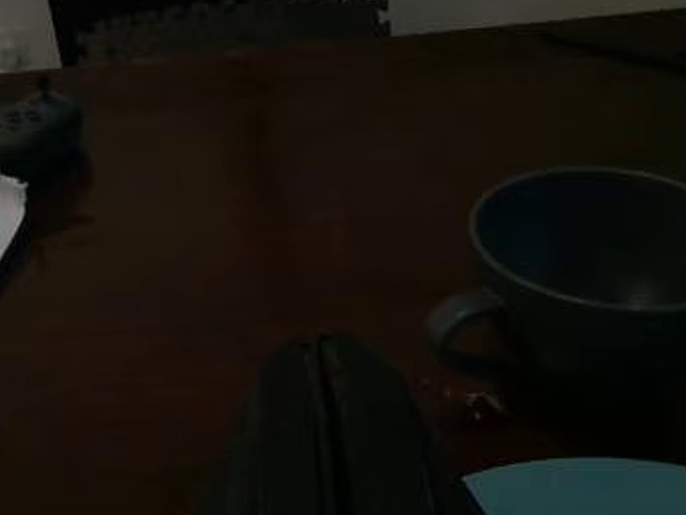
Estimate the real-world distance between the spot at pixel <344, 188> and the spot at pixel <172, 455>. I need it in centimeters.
20.7
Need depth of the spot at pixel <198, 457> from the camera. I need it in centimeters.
29.4
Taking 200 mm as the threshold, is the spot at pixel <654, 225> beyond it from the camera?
yes
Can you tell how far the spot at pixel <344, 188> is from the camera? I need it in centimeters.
45.9
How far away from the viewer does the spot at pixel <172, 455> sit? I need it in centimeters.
29.5
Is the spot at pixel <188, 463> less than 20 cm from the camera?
no
